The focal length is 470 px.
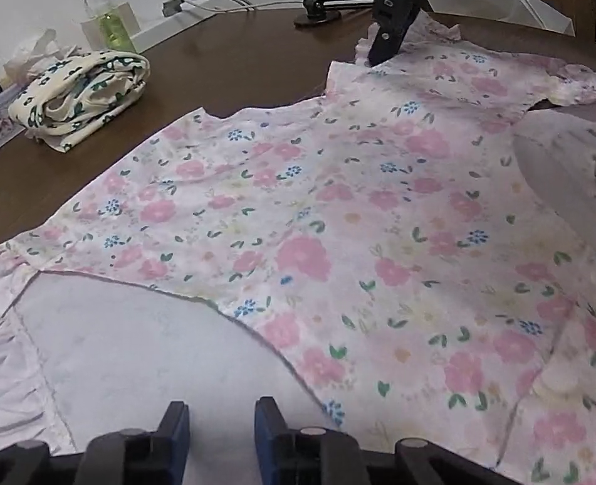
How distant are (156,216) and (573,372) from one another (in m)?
0.237

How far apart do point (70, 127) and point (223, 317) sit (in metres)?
0.331

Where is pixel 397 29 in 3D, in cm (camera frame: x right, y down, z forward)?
(7.1, -14.5, 29.3)

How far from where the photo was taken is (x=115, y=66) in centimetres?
43.9

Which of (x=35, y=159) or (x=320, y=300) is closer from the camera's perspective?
(x=320, y=300)

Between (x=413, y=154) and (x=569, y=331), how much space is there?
0.463ft

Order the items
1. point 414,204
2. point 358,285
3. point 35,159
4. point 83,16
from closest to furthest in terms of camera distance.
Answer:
point 358,285 → point 414,204 → point 35,159 → point 83,16

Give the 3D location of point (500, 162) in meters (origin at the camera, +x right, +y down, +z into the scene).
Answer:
(0.110, -0.045, 0.234)

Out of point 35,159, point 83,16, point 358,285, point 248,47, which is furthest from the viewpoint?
point 83,16

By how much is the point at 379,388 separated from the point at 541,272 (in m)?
0.086

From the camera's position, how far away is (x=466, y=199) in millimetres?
223

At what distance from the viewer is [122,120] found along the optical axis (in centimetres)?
43.8

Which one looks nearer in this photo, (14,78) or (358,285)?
(358,285)

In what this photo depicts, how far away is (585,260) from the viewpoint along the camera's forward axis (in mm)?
177

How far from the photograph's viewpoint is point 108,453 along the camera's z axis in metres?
0.083

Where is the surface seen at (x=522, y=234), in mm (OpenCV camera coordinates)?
(103, -6, 197)

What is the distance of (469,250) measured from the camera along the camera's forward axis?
0.653 feet

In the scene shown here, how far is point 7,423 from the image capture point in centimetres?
17.6

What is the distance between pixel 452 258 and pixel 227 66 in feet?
1.204

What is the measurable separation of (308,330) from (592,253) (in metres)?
0.132

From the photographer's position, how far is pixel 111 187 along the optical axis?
310 millimetres

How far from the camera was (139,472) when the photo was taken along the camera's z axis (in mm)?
90

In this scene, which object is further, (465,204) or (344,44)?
(344,44)
